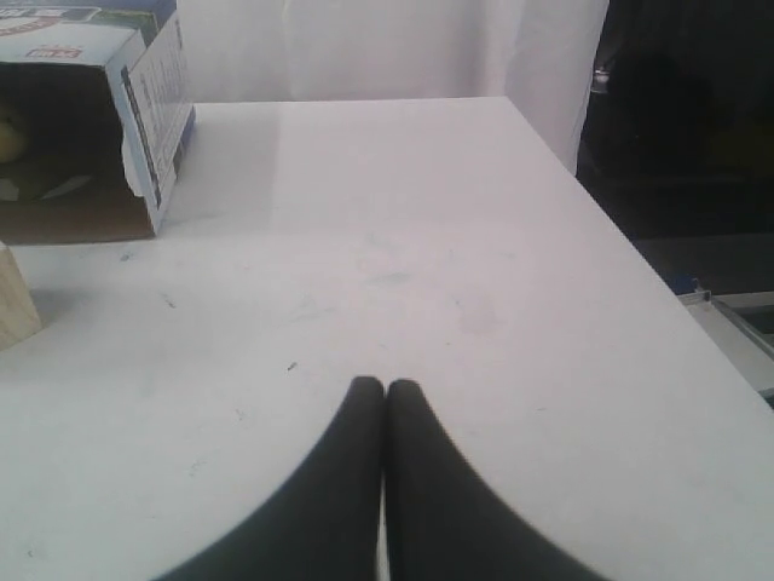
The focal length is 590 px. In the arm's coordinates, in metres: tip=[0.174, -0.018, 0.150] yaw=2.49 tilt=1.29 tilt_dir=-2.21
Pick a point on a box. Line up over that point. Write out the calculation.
Box: pixel (94, 93)
Spot straight below the gripper: below the picture
Gap right in the picture ≈ -0.190 m
Gap up in the picture ≈ 0.309 m
Picture right, in the arm's axes = (cos(yaw), sin(yaw)) = (cos(2.49), sin(2.49)) = (-0.795, 0.606)
Picture up, in the arm's axes = (-sin(yaw), cos(yaw)) = (-0.606, -0.795)
Move = gap right × picture right + gap up × picture up = -0.190 × (-0.795, 0.606) + 0.309 × (-0.606, -0.795) = (-0.036, -0.361) m
Goal = tip + move = (0.174, -0.018) + (-0.036, -0.361) = (0.138, -0.379) m
Distance to move = √((-0.036)² + (-0.361)²) = 0.363 m
Lined up before moving (within 0.02 m)? 0.363 ≥ 0.02, so no
